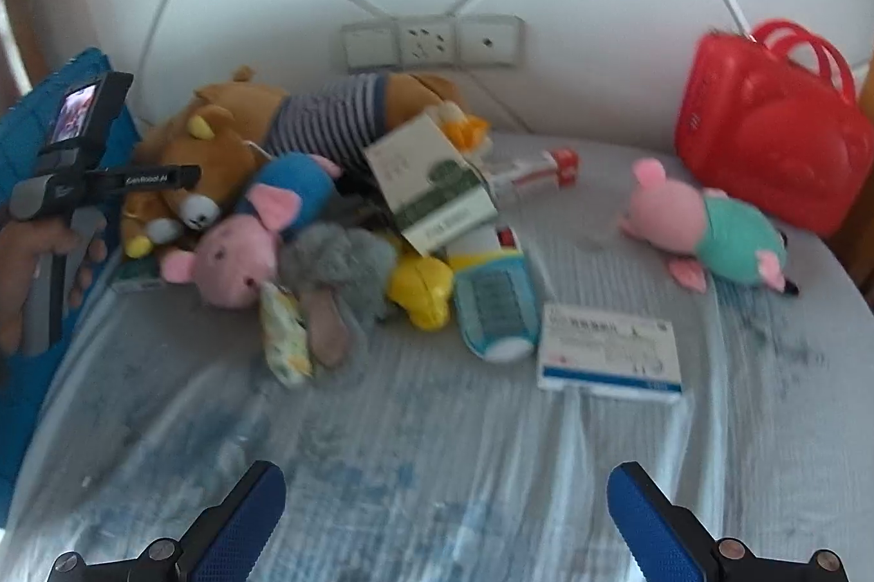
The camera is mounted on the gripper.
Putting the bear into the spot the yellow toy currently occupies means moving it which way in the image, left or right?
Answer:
Right
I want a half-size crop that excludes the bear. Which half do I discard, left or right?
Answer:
Left
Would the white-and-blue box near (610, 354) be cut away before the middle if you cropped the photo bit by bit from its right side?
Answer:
Yes
